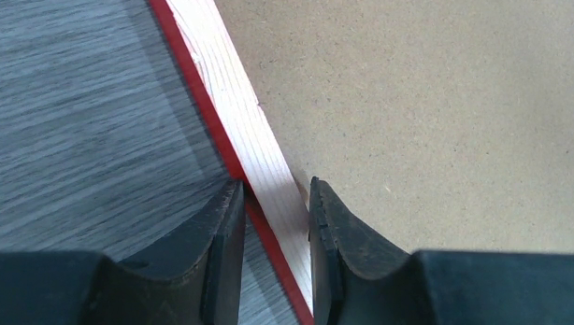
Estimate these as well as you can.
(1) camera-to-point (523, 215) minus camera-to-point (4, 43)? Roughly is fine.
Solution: approximately 4 in
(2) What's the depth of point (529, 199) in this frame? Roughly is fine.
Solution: approximately 8 in
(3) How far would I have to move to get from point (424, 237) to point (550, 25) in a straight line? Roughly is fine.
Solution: approximately 6 in
